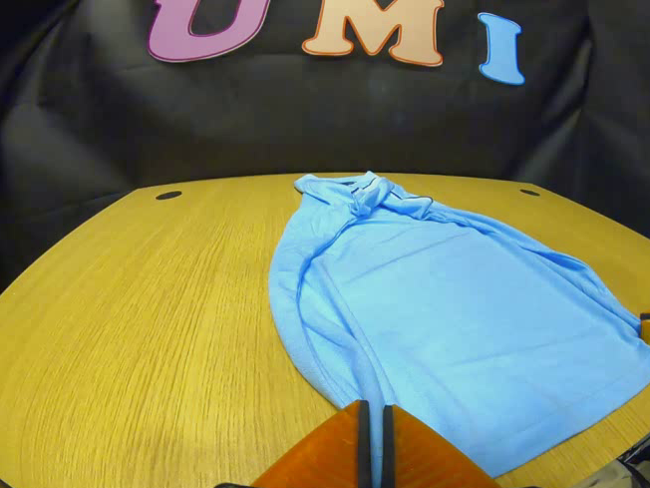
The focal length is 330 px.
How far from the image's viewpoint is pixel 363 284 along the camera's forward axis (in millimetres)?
262

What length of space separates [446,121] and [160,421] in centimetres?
82.3

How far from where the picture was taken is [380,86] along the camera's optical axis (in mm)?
648

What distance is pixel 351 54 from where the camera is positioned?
23.69 inches

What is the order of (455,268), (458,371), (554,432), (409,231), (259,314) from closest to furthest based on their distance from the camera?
1. (554,432)
2. (458,371)
3. (259,314)
4. (455,268)
5. (409,231)

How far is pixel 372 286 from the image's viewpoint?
259 millimetres

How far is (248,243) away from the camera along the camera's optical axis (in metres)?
0.36

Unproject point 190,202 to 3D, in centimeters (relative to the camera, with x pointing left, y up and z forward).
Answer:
(24.3, 9.1, 53.9)

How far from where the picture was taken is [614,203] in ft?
2.05

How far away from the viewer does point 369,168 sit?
74.2 centimetres

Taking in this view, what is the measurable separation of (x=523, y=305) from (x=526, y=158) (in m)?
0.73

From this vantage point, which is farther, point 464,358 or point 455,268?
point 455,268

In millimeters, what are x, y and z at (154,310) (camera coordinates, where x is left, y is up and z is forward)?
(144, -56, 233)

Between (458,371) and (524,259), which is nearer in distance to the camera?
(458,371)

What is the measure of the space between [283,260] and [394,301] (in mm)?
113

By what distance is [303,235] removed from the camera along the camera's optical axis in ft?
1.17

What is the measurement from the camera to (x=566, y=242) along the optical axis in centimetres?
36.4

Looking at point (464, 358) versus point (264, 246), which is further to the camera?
point (264, 246)

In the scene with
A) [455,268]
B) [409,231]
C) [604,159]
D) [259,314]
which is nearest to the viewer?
[259,314]

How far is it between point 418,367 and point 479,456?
0.07m

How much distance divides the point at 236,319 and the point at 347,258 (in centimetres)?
12.9

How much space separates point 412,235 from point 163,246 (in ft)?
0.98

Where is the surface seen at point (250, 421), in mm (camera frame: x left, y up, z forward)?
(43, -102, 140)
